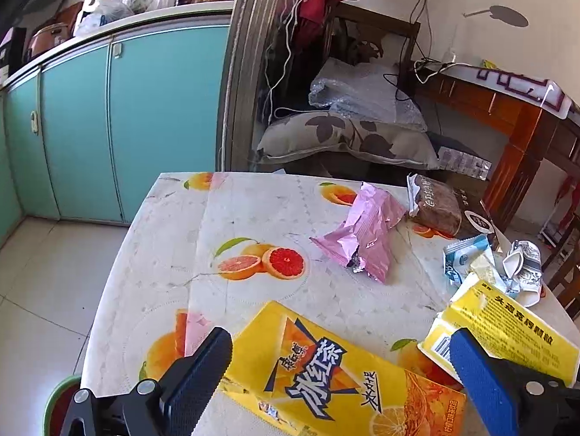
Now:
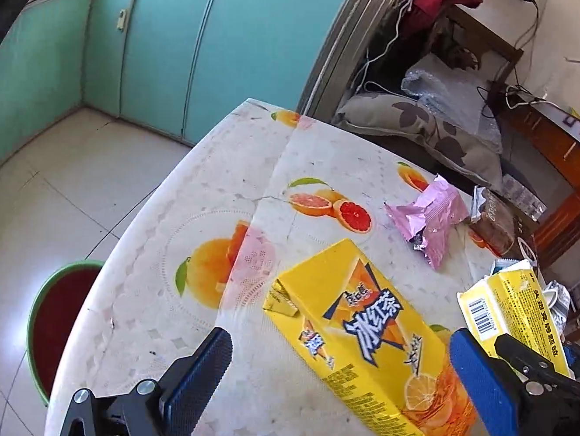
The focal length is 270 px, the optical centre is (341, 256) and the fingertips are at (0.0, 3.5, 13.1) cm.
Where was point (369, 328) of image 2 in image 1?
[313, 385]
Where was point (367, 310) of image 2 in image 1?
[307, 369]
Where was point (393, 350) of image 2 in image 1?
[346, 397]
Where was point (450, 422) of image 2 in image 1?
out of view
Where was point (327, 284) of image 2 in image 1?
[260, 357]
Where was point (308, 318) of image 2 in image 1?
[254, 394]
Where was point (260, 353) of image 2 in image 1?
[232, 431]
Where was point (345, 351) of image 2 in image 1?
[296, 416]
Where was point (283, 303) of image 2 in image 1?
[230, 384]
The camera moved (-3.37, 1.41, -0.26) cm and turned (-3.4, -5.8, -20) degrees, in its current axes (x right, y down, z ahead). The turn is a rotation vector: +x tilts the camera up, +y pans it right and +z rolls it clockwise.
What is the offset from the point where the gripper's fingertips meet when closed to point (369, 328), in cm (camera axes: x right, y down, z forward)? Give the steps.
In image 1: (313, 385)
Lens distortion: too large to triangulate
Estimated depth ≈ 12.6 cm
Right of the camera = (x - centre x) * depth / focal length = (369 - 341) * 12.6 / 270 = 1.3 cm
Down from the camera = (y - centre y) * depth / focal length = (328 - 256) * 12.6 / 270 = 3.4 cm
Offset = (right, down, depth) - fingertips = (1.3, 3.4, 12.6) - (0.0, 3.5, 13.1) = (1.3, -0.1, -0.5) cm
Is that point where the fingertips would close? yes
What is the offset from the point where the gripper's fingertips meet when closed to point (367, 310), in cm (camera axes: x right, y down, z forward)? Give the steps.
In image 1: (307, 369)
Lens distortion: too large to triangulate
Estimated depth ≈ 13.1 cm
Right of the camera = (x - centre x) * depth / focal length = (367 - 341) * 13.1 / 270 = 1.3 cm
Down from the camera = (y - centre y) * depth / focal length = (310 - 256) * 13.1 / 270 = 2.6 cm
Offset = (right, down, depth) - fingertips = (1.3, 2.6, 13.1) - (0.0, 3.5, 13.1) = (1.3, -0.9, 0.0) cm
Is that point where the fingertips would close? yes
